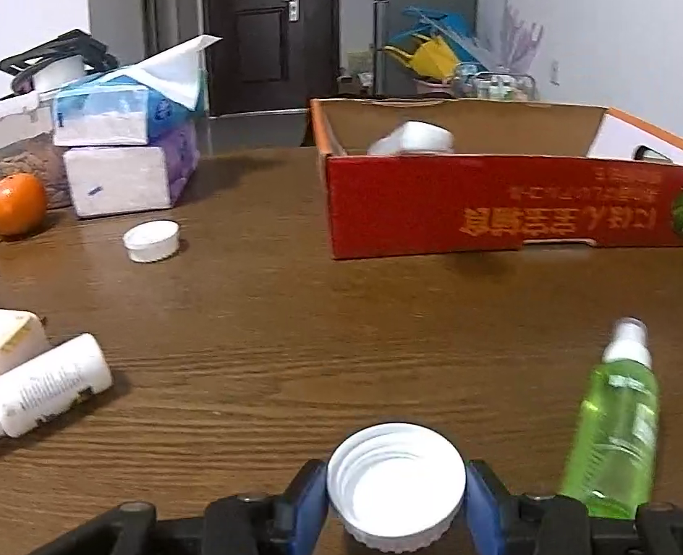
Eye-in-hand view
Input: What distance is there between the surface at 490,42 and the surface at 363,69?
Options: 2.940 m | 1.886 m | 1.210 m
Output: 1.886 m
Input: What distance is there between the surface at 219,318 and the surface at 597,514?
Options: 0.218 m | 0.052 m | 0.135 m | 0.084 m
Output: 0.218 m
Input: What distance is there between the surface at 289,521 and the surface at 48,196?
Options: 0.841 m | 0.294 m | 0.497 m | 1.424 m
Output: 0.497 m
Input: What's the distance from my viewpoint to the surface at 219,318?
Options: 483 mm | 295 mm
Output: 295 mm
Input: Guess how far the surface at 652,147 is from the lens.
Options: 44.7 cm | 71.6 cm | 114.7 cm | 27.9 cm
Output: 44.7 cm
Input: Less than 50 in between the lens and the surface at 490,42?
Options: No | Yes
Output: No
